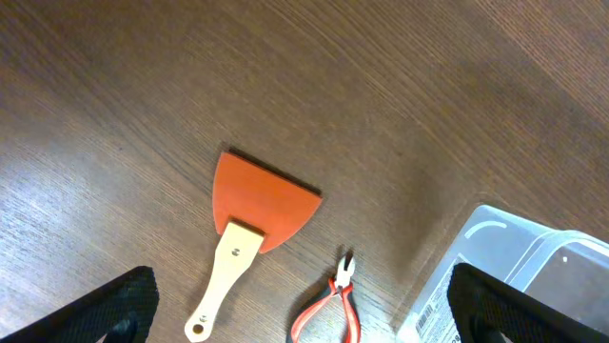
[INFO] the point at (212,151) camera range: 28 cm
[INFO] the point at (147,94) depth: 27 cm
[INFO] the point at (66,308) range from camera: 7 cm
[INFO] larger camera distance the point at (550,249) or the point at (115,142): the point at (115,142)
